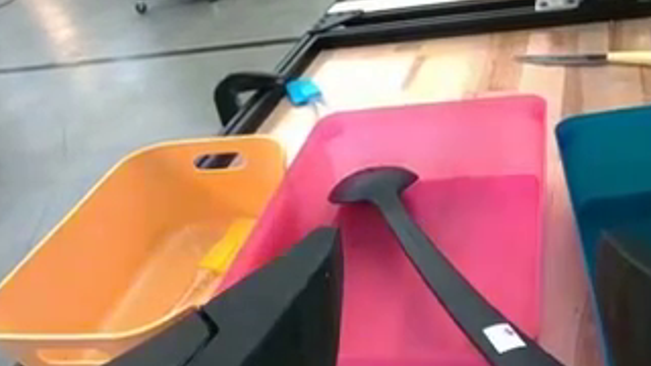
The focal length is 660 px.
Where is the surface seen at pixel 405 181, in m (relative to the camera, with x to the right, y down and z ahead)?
(0.064, -0.001, 0.510)

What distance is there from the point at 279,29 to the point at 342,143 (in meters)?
2.69

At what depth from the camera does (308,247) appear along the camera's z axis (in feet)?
0.32

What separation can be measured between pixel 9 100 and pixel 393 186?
326.5cm

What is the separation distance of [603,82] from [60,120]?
108.76 inches

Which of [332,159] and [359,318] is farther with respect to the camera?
[332,159]

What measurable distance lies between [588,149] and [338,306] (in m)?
0.42

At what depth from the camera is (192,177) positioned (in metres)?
0.56

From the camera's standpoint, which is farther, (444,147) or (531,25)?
(531,25)

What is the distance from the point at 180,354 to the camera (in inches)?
2.66

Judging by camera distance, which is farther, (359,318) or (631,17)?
(631,17)

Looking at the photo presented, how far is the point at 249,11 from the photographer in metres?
3.47

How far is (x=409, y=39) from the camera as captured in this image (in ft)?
2.75

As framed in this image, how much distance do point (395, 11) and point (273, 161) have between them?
453mm

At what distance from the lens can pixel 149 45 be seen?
343.4 centimetres

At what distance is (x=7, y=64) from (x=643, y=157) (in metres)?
3.85

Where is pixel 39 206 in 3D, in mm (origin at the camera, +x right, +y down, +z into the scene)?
(-980, 76, 2436)

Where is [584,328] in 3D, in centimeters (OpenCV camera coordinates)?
(15.5, 8.7, 38.3)

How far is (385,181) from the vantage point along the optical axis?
49.7 cm

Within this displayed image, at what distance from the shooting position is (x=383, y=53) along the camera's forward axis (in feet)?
2.69

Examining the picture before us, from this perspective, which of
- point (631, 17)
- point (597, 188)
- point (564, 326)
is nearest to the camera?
point (564, 326)

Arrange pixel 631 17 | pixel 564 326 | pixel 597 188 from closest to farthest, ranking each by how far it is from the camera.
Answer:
pixel 564 326 < pixel 597 188 < pixel 631 17

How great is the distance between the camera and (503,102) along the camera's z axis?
0.49 meters
